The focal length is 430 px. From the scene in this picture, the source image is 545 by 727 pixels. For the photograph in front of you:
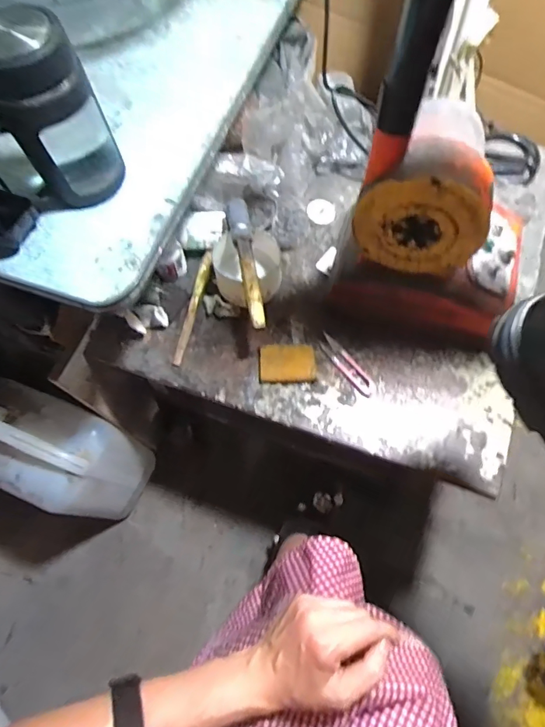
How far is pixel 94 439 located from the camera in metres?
0.651

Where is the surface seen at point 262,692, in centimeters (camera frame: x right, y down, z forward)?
(-0.8, 25.9, 33.9)

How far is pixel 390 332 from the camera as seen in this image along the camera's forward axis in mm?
573

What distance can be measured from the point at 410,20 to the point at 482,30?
1.266ft

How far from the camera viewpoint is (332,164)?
26.72 inches

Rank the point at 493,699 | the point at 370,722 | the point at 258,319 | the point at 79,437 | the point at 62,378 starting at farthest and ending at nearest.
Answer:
the point at 493,699 > the point at 79,437 > the point at 62,378 > the point at 258,319 > the point at 370,722

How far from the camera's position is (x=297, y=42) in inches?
27.56

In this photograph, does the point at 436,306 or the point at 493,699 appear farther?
the point at 493,699

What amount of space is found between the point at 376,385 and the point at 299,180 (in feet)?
1.099

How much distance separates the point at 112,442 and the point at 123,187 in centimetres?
39.7

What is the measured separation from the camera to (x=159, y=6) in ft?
1.817

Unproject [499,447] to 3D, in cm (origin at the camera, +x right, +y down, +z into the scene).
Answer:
(27.1, 10.0, 51.5)

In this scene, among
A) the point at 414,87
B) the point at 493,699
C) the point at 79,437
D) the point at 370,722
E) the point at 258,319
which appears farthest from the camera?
the point at 493,699

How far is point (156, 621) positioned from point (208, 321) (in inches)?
23.54

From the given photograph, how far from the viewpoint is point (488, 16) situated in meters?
0.557

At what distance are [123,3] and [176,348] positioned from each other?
44.9 cm

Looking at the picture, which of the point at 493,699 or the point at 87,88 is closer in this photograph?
the point at 87,88

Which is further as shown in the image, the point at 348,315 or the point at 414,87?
the point at 348,315

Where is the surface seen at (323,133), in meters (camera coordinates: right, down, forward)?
(0.076, -0.342, 0.641)

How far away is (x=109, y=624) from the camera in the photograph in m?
0.804

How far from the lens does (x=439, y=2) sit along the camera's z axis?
0.286m

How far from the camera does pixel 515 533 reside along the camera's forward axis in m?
0.835

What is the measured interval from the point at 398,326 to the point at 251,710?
1.434ft
